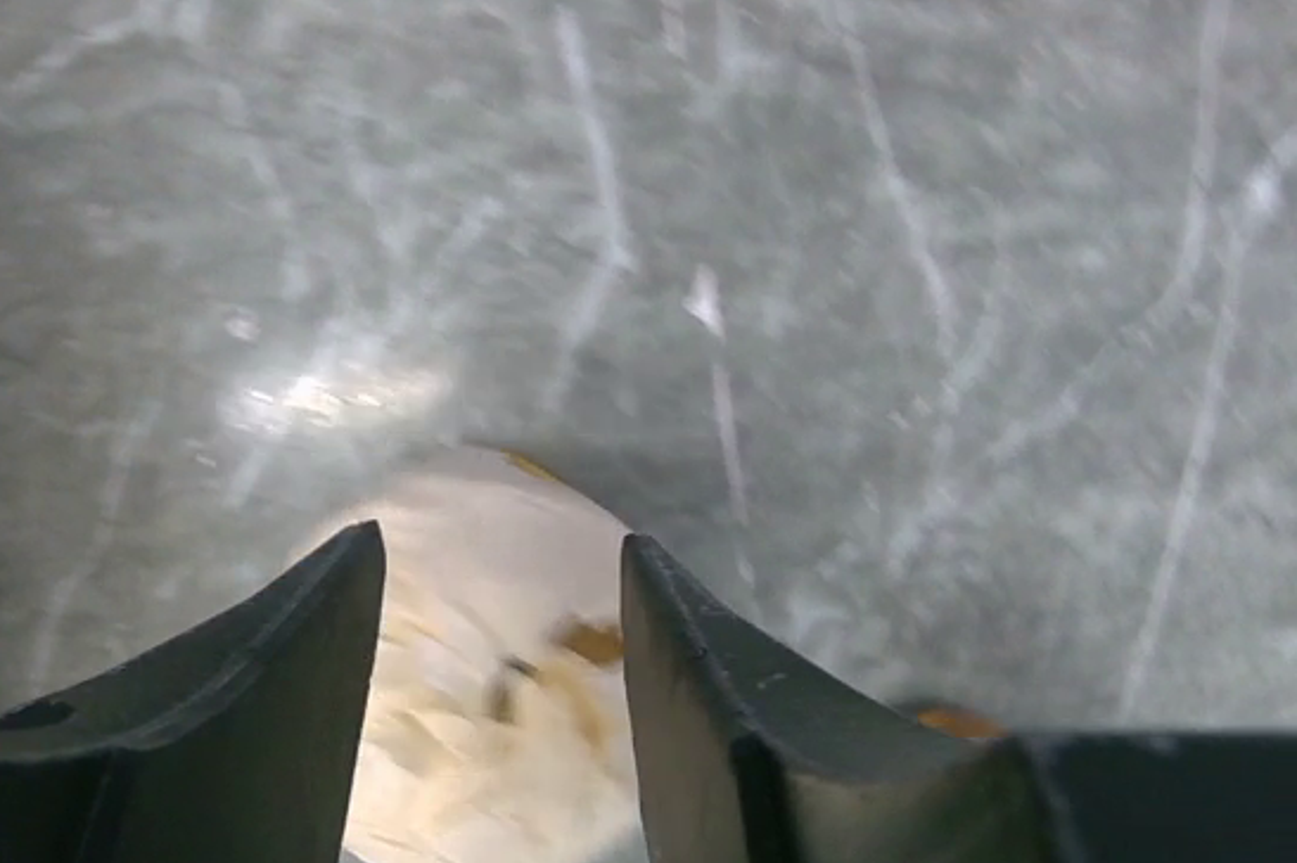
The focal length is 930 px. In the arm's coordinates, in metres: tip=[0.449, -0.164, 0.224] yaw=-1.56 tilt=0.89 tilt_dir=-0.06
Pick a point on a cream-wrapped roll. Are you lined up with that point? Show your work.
Cream-wrapped roll: at (494, 776)
Going straight down, the gripper lands at: (486, 511)
Offset right in the image: about 0.002 m
Offset up in the image: about -0.067 m
Image right, in the arm's axes = (cos(yaw), sin(yaw)) = (cos(-1.56), sin(-1.56)) = (0.011, -1.000)
Image up, in the arm's axes = (-sin(yaw), cos(yaw)) = (1.000, 0.011)
Move = offset right * image right + offset up * image up = 0.002 * (0.011, -1.000) + (-0.067) * (1.000, 0.011) = (-0.067, -0.003) m
Target = tip + move = (0.449, -0.164) + (-0.067, -0.003) = (0.382, -0.167) m
Distance to move = sqrt((-0.067)^2 + (-0.003)^2) = 0.067 m
Lined up (within 0.02 m)? 0.067 >= 0.02, so no
